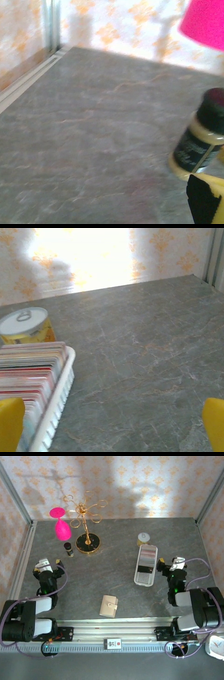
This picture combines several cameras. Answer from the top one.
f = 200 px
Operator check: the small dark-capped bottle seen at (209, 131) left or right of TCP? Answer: right
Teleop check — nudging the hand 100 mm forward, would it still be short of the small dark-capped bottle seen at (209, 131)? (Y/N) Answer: N
